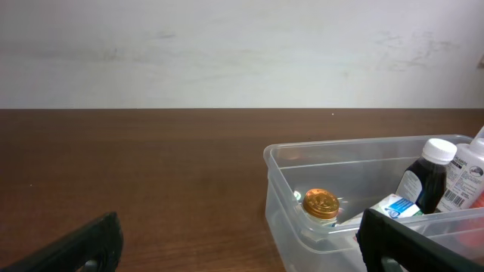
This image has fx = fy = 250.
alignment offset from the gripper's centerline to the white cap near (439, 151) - right 23.7 centimetres / down 7.2 centimetres
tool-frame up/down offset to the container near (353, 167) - down 11.7 centimetres
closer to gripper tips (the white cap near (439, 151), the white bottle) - the white cap
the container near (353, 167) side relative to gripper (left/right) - right
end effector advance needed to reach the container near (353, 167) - 21.8 centimetres
